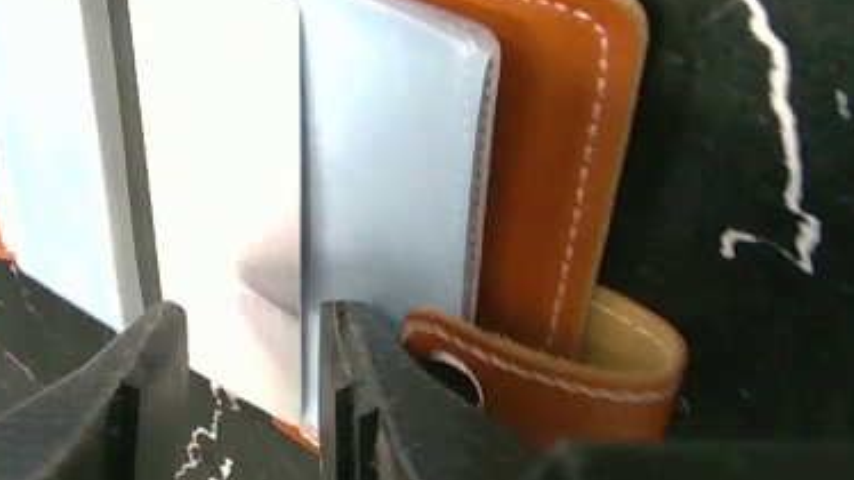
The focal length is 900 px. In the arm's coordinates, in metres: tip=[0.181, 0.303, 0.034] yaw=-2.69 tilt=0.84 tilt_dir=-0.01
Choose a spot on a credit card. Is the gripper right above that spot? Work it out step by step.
Credit card: at (220, 149)
Going straight down, the gripper lands at: (282, 297)
Offset right in the image: about -0.013 m
Offset up in the image: about 0.024 m
Image right, in the arm's axes = (cos(yaw), sin(yaw)) = (cos(-2.69), sin(-2.69)) = (-0.900, -0.436)
Image up, in the arm's axes = (-sin(yaw), cos(yaw)) = (0.436, -0.900)
Move = offset right * image right + offset up * image up = -0.013 * (-0.900, -0.436) + 0.024 * (0.436, -0.900) = (0.022, -0.016) m
Goal = tip + move = (0.181, 0.303) + (0.022, -0.016) = (0.203, 0.287) m
Length of the move = sqrt(0.022^2 + (-0.016)^2) = 0.027 m
Lined up (within 0.02 m)? 0.027 >= 0.02, so no
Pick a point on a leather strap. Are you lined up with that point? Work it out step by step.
Leather strap: at (551, 366)
Going straight down, the gripper lands at: (282, 297)
Offset right in the image: about 0.052 m
Offset up in the image: about 0.020 m, after correcting for the viewing angle (in raw pixels, the point is below the landing spot)
Image right, in the arm's axes = (cos(yaw), sin(yaw)) = (cos(-2.69), sin(-2.69)) = (-0.900, -0.436)
Image up, in the arm's axes = (-sin(yaw), cos(yaw)) = (0.436, -0.900)
Move = offset right * image right + offset up * image up = 0.052 * (-0.900, -0.436) + 0.020 * (0.436, -0.900) = (-0.038, -0.041) m
Goal = tip + move = (0.181, 0.303) + (-0.038, -0.041) = (0.143, 0.262) m
Length of the move = sqrt((-0.038)^2 + (-0.041)^2) = 0.056 m
Lined up (within 0.02 m)? 0.056 >= 0.02, so no
